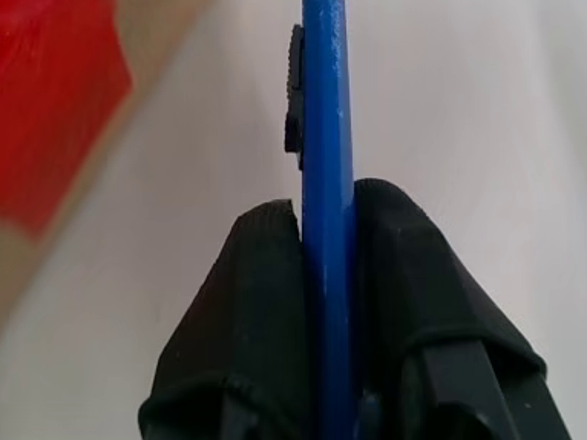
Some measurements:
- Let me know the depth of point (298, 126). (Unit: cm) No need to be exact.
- About 9 cm.
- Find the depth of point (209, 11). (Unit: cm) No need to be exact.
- About 19 cm.
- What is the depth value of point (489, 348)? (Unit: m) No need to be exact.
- About 0.06 m.
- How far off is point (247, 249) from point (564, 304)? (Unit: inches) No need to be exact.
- About 5 in.
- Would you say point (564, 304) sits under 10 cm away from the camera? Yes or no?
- No.
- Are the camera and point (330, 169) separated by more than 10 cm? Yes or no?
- No.
